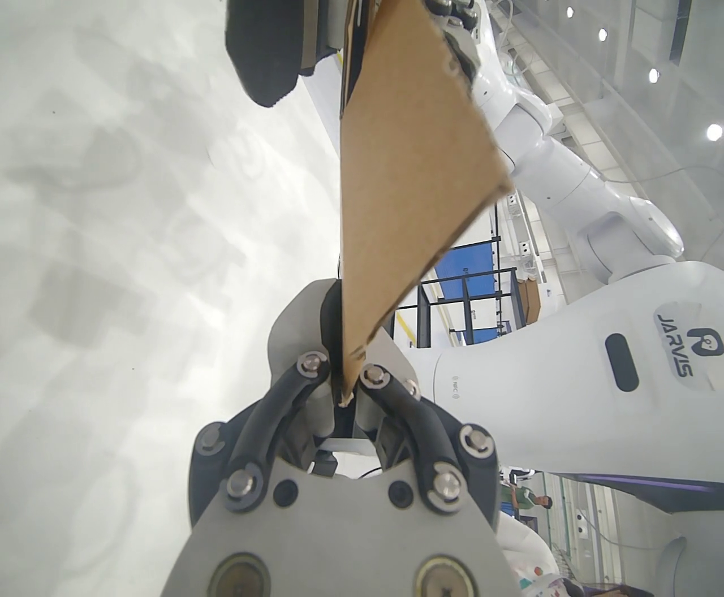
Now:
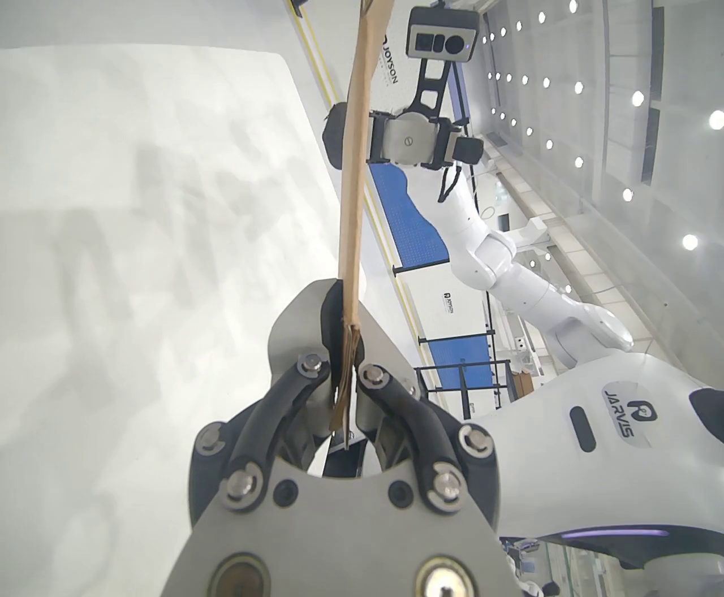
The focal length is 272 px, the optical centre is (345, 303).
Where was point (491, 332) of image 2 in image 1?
[496, 239]
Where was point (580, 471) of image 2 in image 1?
[614, 414]
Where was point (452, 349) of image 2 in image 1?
[455, 259]
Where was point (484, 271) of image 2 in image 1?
[504, 154]
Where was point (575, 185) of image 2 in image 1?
[597, 63]
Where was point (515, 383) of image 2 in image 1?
[520, 291]
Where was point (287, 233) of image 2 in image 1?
[209, 118]
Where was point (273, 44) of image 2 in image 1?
out of view
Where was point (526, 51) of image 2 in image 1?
out of view
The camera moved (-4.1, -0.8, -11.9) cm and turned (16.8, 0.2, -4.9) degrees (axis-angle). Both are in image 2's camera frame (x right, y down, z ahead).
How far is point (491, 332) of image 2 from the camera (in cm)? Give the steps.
Match in image 1: (496, 239)
Lens distortion: small
Corrected for the turn = (496, 239) rotated by (-16.8, -0.2, 4.9) degrees = (493, 333)
Parallax in x = 493 − 491 = 2 px, too small to triangulate
Depth ≈ 366.2 cm
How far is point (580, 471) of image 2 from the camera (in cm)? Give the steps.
Match in image 1: (614, 414)
Lens distortion: too large to triangulate
Depth ≈ 35.1 cm
